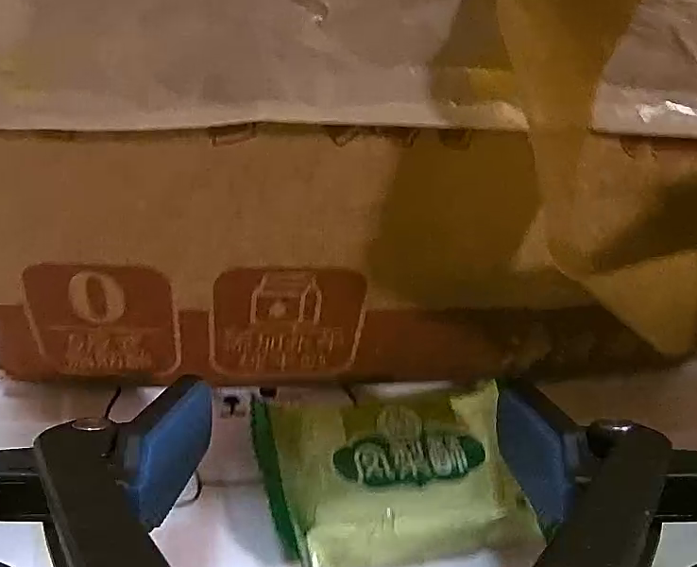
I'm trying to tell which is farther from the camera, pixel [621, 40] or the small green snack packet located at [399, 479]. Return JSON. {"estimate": "small green snack packet located at [399, 479]"}
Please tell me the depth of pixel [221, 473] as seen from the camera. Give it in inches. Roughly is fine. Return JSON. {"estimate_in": 7}
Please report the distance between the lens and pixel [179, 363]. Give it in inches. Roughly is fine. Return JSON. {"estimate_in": 7}
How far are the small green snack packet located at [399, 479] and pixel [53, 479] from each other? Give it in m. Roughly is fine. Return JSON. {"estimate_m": 0.10}
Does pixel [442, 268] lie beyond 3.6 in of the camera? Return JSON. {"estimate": true}
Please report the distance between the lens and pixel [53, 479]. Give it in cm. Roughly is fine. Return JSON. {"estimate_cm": 8}
